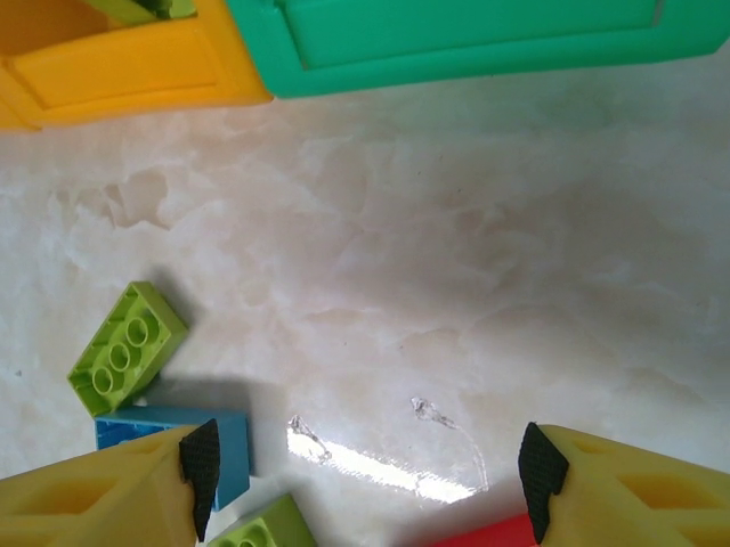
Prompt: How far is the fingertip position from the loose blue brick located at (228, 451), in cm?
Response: 10.0

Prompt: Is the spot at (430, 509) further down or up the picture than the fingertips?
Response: down

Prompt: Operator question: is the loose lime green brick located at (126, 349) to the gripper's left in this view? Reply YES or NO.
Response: YES

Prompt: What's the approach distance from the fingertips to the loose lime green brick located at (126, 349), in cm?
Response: 9.4

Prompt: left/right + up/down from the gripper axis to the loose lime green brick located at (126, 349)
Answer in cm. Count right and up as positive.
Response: (-10.5, -4.0)

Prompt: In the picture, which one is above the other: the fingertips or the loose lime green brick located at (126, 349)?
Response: the loose lime green brick located at (126, 349)

